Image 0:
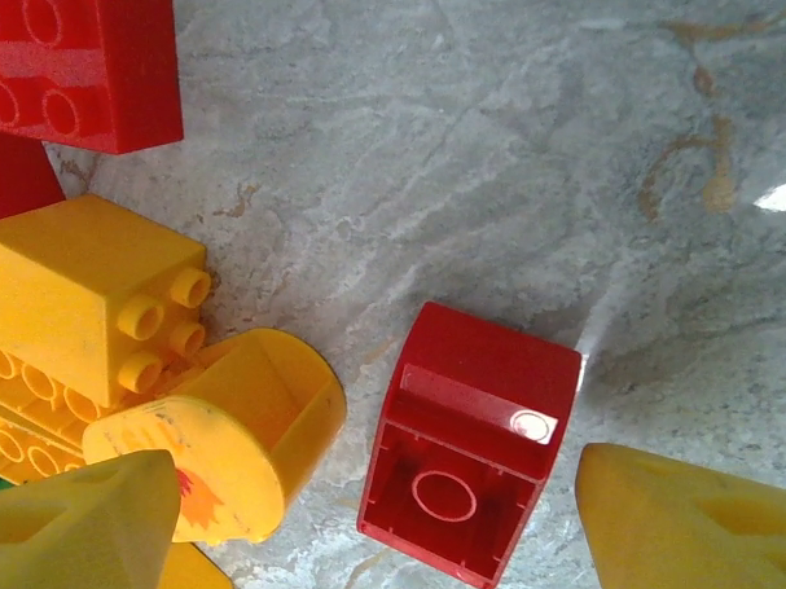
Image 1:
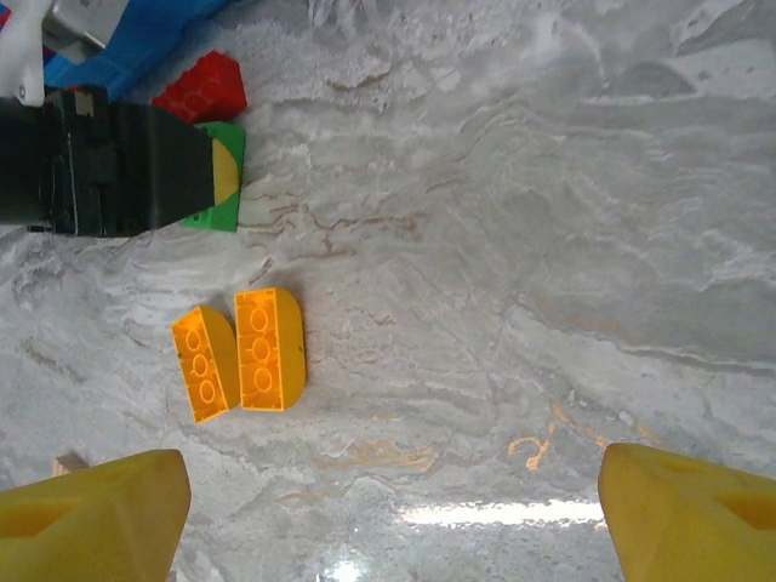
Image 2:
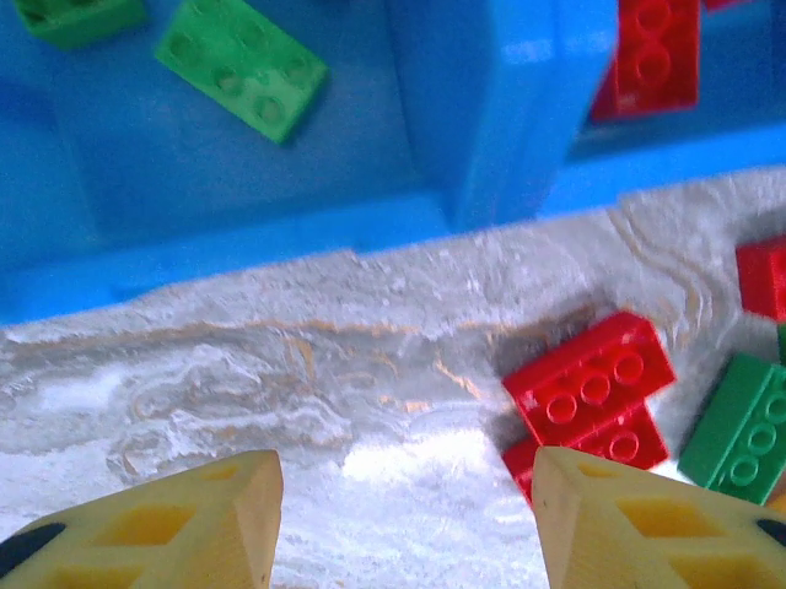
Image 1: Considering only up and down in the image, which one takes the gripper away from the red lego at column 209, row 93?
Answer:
down
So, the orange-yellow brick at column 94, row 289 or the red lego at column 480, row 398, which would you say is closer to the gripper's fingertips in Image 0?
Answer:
the red lego
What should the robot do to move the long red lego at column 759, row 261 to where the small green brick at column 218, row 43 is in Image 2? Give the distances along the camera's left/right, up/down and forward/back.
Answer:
left by 21.3 cm, up by 6.7 cm, back by 4.9 cm
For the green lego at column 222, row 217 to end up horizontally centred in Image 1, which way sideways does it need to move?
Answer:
right
